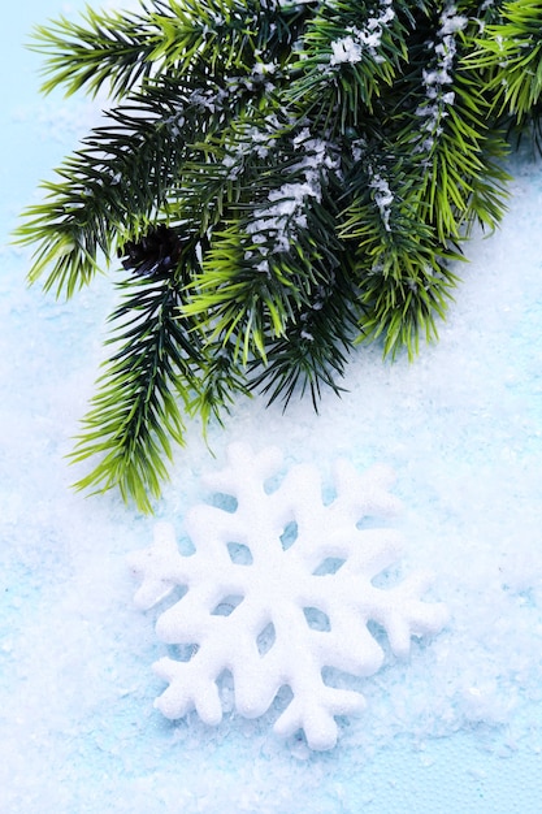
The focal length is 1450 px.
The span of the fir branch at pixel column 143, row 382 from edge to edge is 3 cm.
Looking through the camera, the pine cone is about 43 cm away.
